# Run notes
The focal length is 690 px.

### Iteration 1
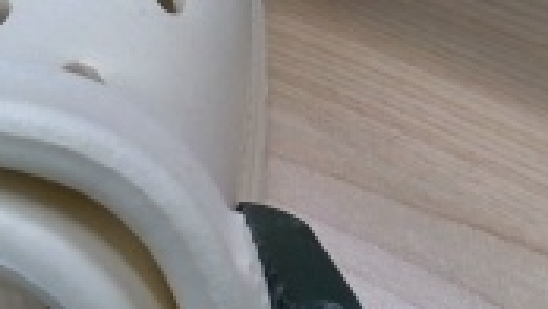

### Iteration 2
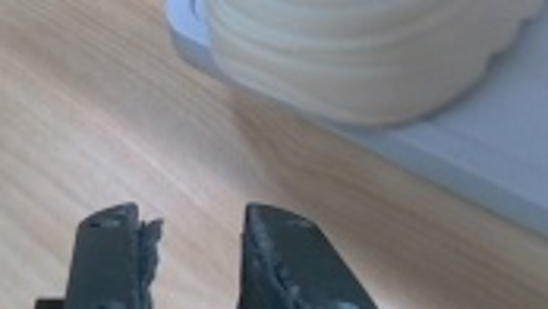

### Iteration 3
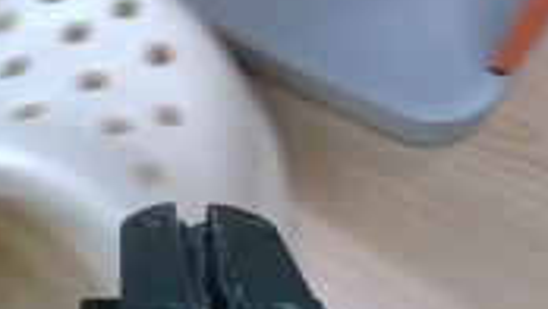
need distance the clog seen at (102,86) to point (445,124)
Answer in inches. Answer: The direct distance between the clog seen at (102,86) and point (445,124) works out to 4.6 in.
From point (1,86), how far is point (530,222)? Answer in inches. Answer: In the real scene, point (1,86) and point (530,222) are separated by 6.5 in, point to point.
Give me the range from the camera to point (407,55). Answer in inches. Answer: From the viewpoint of this photo, point (407,55) is 10.2 in away.
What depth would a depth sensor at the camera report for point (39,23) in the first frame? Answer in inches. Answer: The range from the camera to point (39,23) in the first frame is 3.0 in.
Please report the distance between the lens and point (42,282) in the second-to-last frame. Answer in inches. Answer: The picture puts point (42,282) in the second-to-last frame at a depth of 8.0 in.
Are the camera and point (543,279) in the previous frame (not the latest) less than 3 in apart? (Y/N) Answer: N
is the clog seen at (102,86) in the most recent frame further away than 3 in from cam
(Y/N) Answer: Y
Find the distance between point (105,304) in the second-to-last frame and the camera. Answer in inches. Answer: Point (105,304) in the second-to-last frame is at a depth of 3.0 in.
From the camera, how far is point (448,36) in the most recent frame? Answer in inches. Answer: Point (448,36) in the most recent frame appears at a camera distance of 10.3 in.
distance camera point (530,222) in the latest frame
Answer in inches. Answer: The distance from the camera to point (530,222) in the latest frame is 9.1 in.
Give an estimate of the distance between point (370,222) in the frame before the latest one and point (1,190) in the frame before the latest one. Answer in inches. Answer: The vector from point (370,222) in the frame before the latest one to point (1,190) in the frame before the latest one has a length of 4.8 in.
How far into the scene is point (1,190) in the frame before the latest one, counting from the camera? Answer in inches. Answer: Measured from the camera, point (1,190) in the frame before the latest one is 8.9 in away.
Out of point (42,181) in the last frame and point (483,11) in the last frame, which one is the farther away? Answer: In terms of distance to the camera, between point (42,181) in the last frame and point (483,11) in the last frame the larger belongs to point (483,11) in the last frame.
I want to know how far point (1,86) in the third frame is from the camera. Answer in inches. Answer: Point (1,86) in the third frame appears at a camera distance of 7.1 in.
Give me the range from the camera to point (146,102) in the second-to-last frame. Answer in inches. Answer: The estimated depth of point (146,102) in the second-to-last frame from the camera is 9.6 in.
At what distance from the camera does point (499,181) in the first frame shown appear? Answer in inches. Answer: From where the picture was taken, point (499,181) in the first frame shown is about 6.3 in away.
